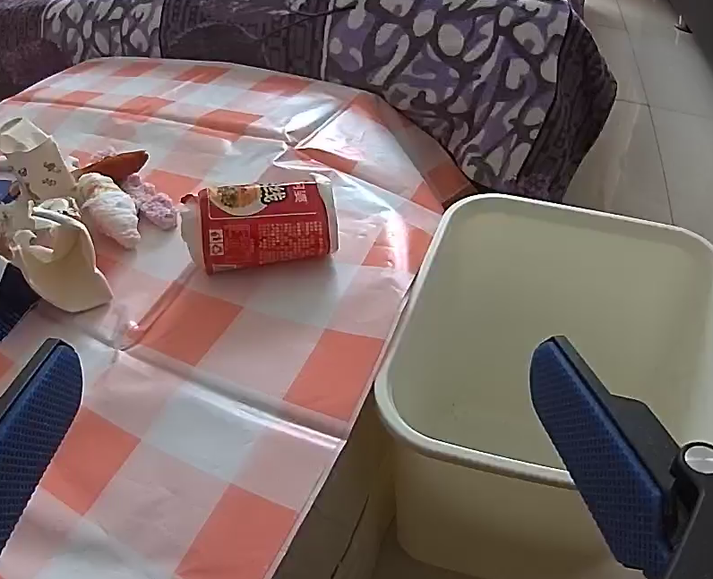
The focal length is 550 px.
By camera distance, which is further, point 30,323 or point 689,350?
point 689,350

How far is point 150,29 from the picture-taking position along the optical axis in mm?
687

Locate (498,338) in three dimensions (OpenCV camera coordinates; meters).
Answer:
(0.126, 0.046, 0.482)

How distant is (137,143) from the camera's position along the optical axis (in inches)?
19.49

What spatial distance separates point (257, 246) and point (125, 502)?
0.178 m

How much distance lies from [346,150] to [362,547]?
33.4 cm

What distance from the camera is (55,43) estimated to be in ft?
2.510

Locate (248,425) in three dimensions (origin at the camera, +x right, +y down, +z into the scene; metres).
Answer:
(-0.055, 0.073, 0.283)

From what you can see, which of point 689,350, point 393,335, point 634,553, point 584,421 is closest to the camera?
point 634,553

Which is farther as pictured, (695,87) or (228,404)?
(695,87)

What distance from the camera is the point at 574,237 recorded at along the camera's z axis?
40.1cm

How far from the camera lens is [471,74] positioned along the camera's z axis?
55.2 cm

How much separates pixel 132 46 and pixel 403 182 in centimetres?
50.9

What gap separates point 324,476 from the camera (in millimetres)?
260

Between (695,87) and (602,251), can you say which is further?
(695,87)

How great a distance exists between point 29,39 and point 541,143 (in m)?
0.864

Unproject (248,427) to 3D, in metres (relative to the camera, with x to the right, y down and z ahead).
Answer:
(-0.055, 0.074, 0.282)

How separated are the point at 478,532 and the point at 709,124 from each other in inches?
43.16

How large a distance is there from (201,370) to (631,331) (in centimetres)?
33.9

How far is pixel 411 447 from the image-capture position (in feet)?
0.889

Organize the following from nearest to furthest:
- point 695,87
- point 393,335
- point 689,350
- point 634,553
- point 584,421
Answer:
point 634,553
point 584,421
point 393,335
point 689,350
point 695,87

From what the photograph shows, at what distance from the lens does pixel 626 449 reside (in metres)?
0.081

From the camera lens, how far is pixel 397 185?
1.539 ft
